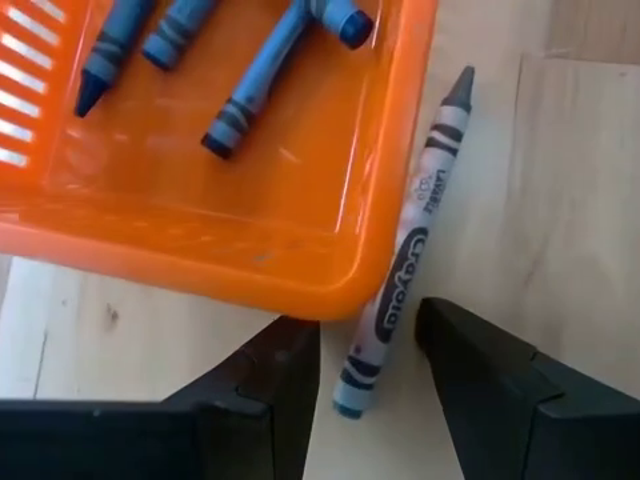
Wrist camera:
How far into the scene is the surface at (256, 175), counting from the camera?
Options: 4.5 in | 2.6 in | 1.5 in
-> 4.5 in
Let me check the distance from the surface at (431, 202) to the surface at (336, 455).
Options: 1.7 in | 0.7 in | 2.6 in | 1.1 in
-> 2.6 in
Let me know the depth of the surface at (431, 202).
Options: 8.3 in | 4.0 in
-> 4.0 in
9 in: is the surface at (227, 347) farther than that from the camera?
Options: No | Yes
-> No
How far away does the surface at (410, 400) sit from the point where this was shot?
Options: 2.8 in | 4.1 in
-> 4.1 in
